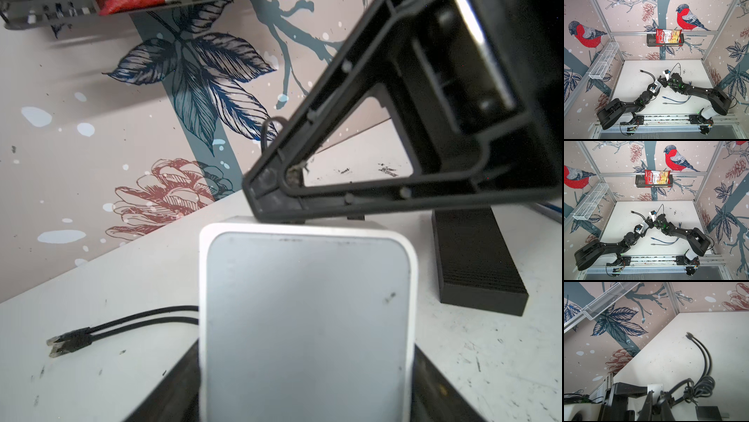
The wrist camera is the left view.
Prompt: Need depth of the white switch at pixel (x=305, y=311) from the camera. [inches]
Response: Close to 2.9 inches.

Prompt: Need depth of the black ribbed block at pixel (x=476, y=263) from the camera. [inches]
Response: Close to 8.9 inches.

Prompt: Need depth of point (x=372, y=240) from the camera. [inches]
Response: Close to 2.8 inches.

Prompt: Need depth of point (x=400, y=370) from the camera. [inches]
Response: Close to 2.8 inches.

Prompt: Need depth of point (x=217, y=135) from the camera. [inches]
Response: Close to 22.2 inches.

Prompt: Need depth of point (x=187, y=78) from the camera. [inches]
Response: Close to 19.8 inches.

